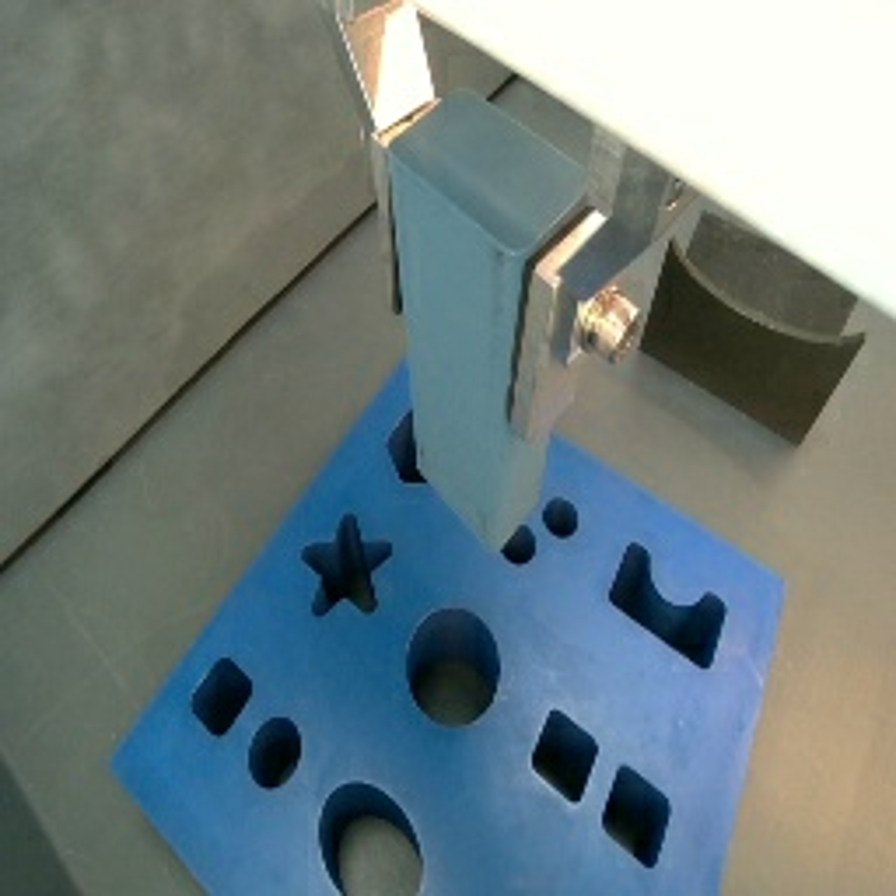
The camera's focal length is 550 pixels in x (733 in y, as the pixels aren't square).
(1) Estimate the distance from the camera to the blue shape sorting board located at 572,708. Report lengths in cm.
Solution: About 24.2 cm
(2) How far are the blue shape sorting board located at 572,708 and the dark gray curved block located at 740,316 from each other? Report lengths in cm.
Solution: About 23.2 cm
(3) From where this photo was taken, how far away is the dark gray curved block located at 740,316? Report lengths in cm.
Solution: About 35.2 cm
